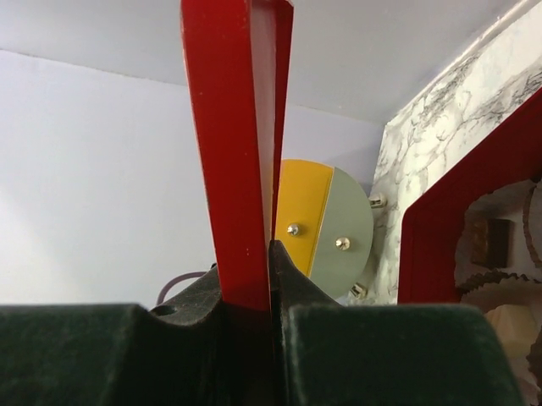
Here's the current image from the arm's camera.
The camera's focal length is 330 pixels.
1. Distance of the spot at x=173, y=227 from the lens? Reply in plain English.
Maybe 720 mm.
2. Distance of the spot at x=308, y=252 from the lens? Reply in plain English.
Maybe 529 mm.
3. Distance of the spot at x=347, y=245 from the lens? Reply in plain English.
Maybe 484 mm.
4. Distance of the spot at x=422, y=50 from the lens? Reply in plain English.
Maybe 412 mm.
5. Distance of the spot at x=426, y=51 from the lens? Reply in plain English.
Maybe 413 mm.
6. Distance of the spot at x=419, y=255 from the lens? Reply in plain English.
Maybe 268 mm.
7. Please determine how far apart the spot at x=173, y=227 and the spot at x=347, y=245 are. Reply in plain English.
About 402 mm, straight-line.
